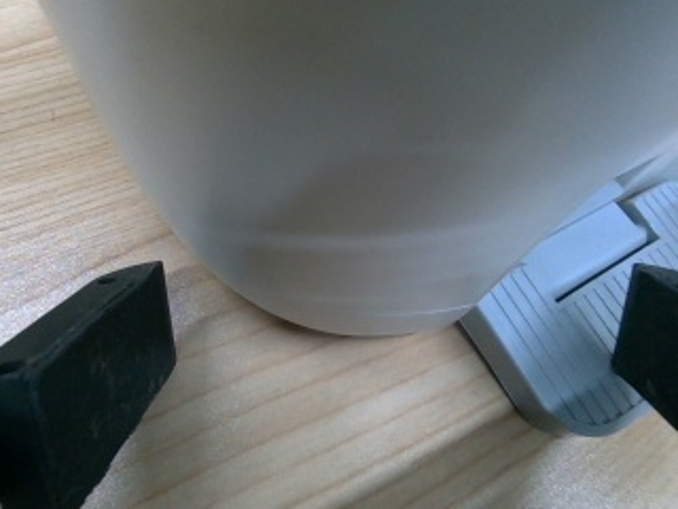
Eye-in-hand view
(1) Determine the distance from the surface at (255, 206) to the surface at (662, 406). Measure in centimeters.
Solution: Approx. 7.2 cm
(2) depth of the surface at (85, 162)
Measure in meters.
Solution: Approx. 0.120 m
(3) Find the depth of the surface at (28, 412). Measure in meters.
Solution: Approx. 0.055 m
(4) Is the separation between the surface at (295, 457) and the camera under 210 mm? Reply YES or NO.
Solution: YES
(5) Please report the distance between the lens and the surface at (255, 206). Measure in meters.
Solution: Approx. 0.062 m
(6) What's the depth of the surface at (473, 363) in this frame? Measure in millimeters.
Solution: Approx. 106 mm
